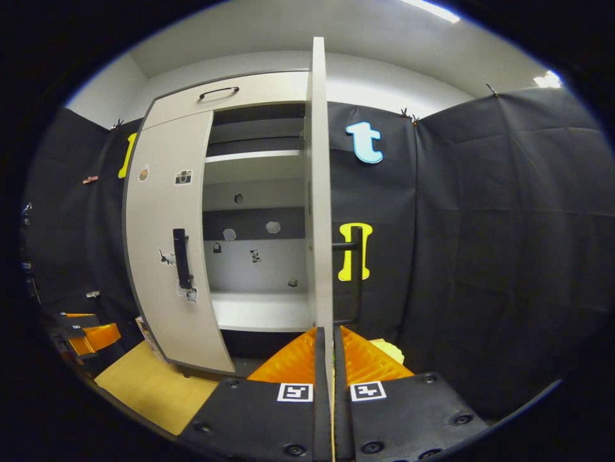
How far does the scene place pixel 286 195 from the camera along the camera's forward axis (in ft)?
2.169

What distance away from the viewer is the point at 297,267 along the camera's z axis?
673mm

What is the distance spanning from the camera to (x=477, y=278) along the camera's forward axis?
616 millimetres

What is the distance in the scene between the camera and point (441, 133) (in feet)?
2.588

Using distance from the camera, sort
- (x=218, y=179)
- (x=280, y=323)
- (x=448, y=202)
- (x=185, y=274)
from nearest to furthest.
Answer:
(x=185, y=274), (x=280, y=323), (x=218, y=179), (x=448, y=202)

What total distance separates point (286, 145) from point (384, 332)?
1.136 meters

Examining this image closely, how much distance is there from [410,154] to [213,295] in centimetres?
116.0

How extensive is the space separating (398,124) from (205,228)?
1.122 m

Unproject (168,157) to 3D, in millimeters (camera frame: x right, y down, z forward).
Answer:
(-342, -203, 387)

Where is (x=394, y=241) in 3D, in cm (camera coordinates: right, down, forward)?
(41.5, 5.6, 91.4)

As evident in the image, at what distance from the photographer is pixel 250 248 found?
26.19 inches

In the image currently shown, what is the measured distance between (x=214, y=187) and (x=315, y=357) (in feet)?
2.278

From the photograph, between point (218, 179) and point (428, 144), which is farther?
point (428, 144)

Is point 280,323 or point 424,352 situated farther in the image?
point 424,352

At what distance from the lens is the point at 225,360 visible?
0.426 metres

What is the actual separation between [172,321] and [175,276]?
0.484 feet

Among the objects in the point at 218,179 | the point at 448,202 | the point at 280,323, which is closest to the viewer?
the point at 280,323

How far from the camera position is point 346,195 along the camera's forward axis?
887mm

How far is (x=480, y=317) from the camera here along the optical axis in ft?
1.843

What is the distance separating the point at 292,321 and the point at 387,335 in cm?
81.4

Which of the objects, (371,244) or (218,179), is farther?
(371,244)

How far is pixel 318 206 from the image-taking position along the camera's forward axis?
0.163 metres

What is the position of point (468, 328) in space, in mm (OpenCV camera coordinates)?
(705, 493, 600)
